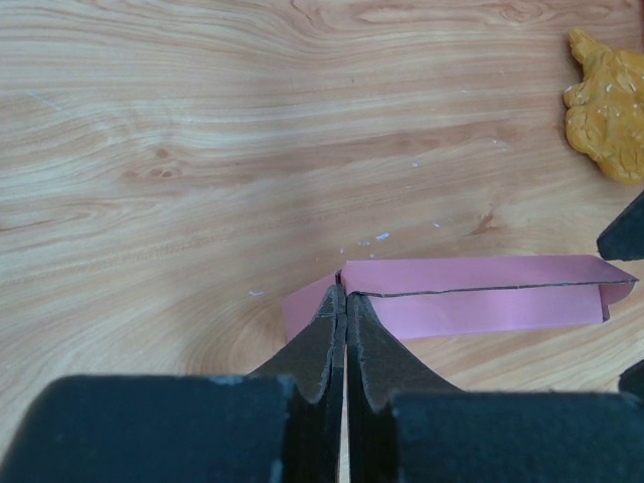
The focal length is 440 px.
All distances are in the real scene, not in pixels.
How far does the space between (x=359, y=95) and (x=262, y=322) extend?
15.0 cm

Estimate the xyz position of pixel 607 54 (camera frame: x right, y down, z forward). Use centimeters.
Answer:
(22.2, -14.5, 32.2)

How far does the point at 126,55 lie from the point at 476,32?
0.237 metres

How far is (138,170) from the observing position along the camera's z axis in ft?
0.722

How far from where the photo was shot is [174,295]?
211 mm

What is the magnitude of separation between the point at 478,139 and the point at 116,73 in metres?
0.220

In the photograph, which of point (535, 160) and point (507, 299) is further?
point (535, 160)

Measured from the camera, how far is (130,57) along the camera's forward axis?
0.233 meters

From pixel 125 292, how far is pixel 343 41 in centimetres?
19.6

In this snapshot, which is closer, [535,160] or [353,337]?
[353,337]

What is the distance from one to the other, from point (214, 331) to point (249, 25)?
0.176 m

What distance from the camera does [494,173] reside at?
28.6cm

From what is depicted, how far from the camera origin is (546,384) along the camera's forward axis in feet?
0.850

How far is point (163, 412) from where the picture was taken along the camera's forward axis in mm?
33

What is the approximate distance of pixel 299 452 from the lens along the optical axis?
0.039 m

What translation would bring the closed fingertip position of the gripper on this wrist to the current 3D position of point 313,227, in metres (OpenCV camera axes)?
(-0.013, -0.026, 0.090)

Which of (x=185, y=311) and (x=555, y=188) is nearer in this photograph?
(x=185, y=311)

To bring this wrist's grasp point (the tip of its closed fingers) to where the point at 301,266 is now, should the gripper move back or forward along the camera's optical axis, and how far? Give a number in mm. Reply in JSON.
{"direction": "forward", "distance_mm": 83}

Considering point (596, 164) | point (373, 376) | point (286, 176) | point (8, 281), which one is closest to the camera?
point (373, 376)

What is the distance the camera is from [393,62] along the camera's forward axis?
0.283 meters

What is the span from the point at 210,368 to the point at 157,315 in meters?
0.035

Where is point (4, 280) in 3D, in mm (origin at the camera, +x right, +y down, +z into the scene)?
(-135, 17, 193)

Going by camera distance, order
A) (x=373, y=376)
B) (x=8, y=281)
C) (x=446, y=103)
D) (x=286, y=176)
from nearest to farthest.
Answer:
1. (x=373, y=376)
2. (x=8, y=281)
3. (x=286, y=176)
4. (x=446, y=103)

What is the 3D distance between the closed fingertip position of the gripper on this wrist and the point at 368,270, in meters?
0.012

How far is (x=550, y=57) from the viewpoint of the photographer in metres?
0.332

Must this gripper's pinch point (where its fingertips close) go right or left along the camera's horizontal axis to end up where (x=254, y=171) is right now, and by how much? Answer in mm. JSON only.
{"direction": "left", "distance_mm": 45}

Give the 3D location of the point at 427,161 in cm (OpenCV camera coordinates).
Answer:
(6.7, -5.1, 27.2)
